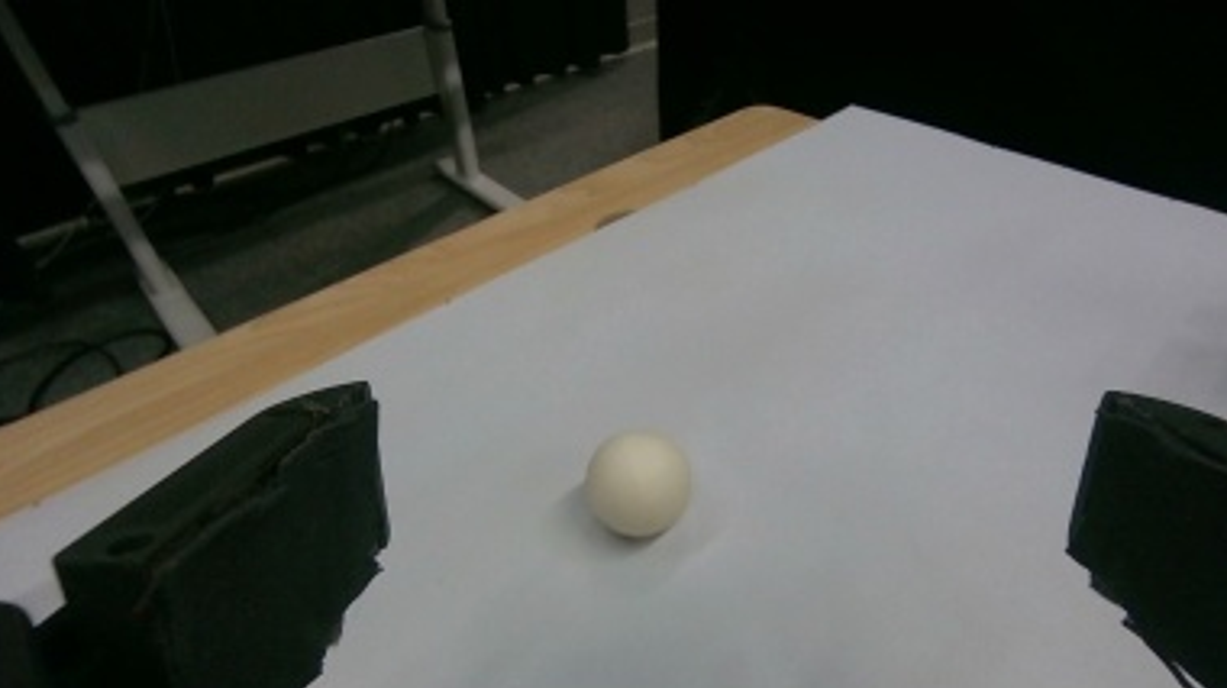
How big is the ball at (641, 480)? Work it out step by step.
True span ~ 4.1 cm
Edges: (598, 524), (678, 444)
Span in the image = sqrt((678 - 598)**2 + (524 - 444)**2) = 113 px
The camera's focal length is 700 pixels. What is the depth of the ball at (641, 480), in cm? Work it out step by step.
Distance = focal length * true span / span in the image = 700 * 4.1 / 113 = 25.4 cm
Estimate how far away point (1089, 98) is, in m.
0.771
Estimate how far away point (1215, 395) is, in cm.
32.7
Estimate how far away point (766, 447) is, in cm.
30.6
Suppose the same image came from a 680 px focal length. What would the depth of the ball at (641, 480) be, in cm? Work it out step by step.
Distance = focal length * true span / span in the image = 680 * 4.1 / 113 = 24.7 cm
